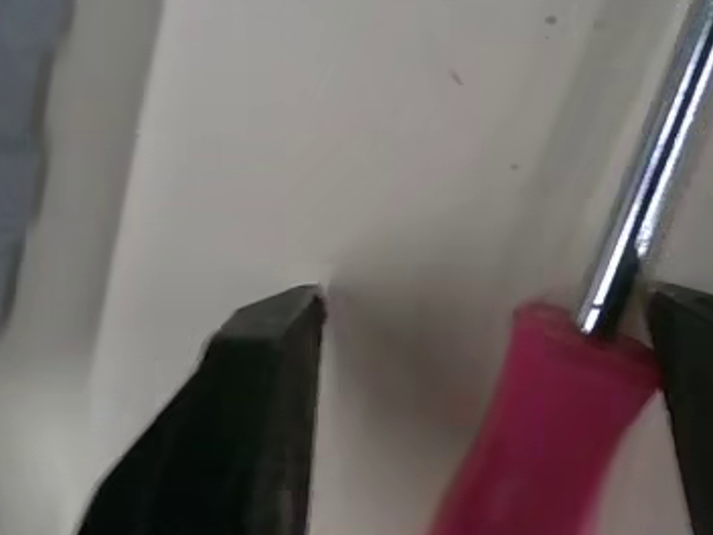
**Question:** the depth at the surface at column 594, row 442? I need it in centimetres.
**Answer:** About 9.6cm.

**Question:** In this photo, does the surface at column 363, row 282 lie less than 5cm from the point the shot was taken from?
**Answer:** no

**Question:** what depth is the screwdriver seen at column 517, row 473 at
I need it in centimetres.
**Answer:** 9.9cm, roughly.

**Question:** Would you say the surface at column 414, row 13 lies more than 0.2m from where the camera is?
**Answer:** no

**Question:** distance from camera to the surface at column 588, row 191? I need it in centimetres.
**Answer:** 9.5cm.

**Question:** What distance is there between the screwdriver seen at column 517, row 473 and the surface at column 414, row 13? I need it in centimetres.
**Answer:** Straight line: 5.8cm.

